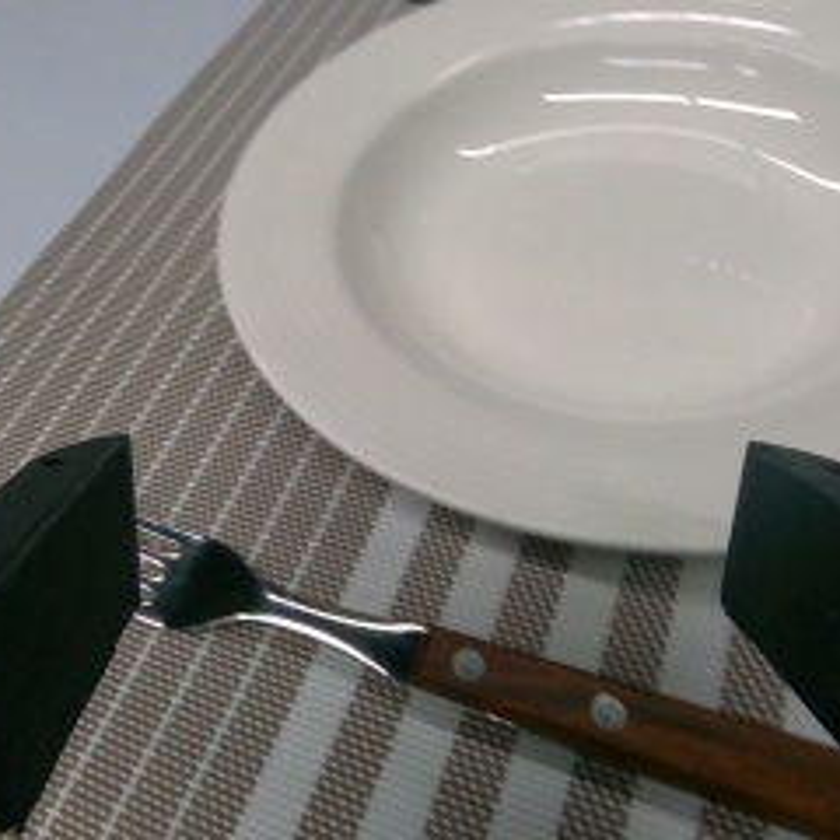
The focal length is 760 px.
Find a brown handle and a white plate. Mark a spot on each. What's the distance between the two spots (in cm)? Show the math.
Brown handle: at (729, 761), depth ≈ 13.3 cm
White plate: at (631, 236), depth ≈ 21.8 cm
Gap in the image plane ≈ 11.4 cm
Depth gap = 21.8 - 13.3 = 8.5 cm
Total distance = √(gap in the image plane² + depth gap²) = √(11.4² + 8.5²) = 14.2 cm
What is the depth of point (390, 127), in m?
0.23
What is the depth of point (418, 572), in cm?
17.4
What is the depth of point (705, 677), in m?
0.15
